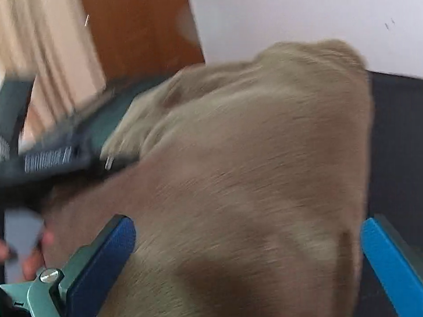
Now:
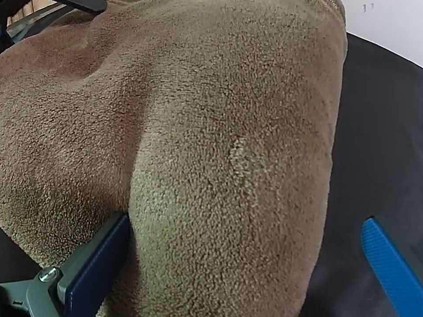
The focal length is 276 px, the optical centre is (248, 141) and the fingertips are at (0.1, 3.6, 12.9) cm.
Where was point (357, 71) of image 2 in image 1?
[389, 112]
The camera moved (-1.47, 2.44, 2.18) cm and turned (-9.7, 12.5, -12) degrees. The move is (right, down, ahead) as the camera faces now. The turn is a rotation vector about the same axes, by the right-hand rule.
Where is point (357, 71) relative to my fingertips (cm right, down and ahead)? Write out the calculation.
In image 1: (389, 112)
Lens distortion: too large to triangulate
Depth by eye ≈ 29.8 cm
Right of the camera ≈ 12.9 cm
Down from the camera ≈ -8.2 cm
Offset = (right, down, depth) - fingertips = (12.9, -8.2, 29.8) - (0.1, 3.6, 12.9) = (12.8, -11.8, 16.9) cm
Is that point where the fingertips would close? no
